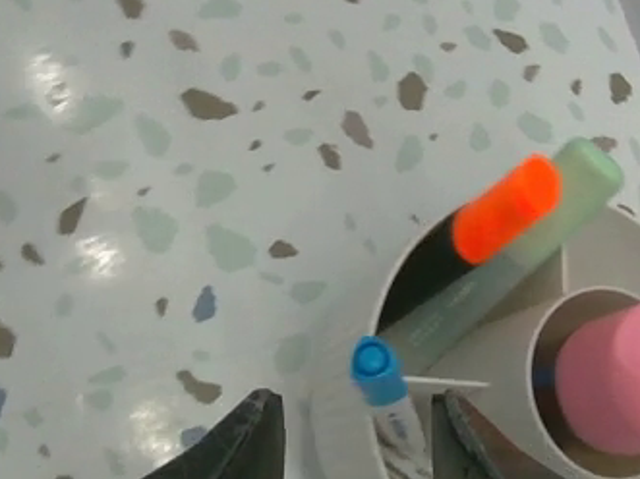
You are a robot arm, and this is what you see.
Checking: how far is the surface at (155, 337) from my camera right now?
Depth: 12 in.
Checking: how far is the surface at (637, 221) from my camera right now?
Depth: 11 in.
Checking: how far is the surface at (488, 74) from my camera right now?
Depth: 16 in.
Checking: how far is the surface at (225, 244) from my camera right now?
Depth: 13 in.
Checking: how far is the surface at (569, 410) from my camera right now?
Depth: 8 in.
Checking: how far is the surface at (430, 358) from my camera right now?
Depth: 11 in.
